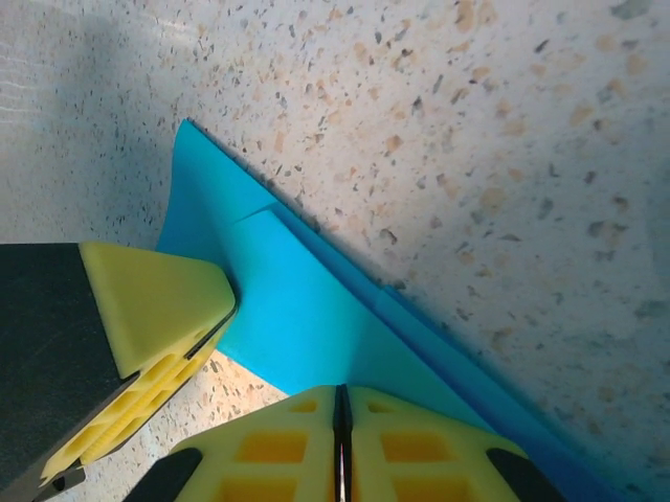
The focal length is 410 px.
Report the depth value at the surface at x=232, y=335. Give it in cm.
approx. 12.7 centimetres
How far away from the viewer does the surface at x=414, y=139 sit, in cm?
approx. 8.3 centimetres
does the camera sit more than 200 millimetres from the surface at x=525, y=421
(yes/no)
no
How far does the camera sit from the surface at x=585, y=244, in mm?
approx. 63 millimetres
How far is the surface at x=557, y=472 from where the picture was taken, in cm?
approx. 6.7 centimetres
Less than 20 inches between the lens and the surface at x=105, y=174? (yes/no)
yes
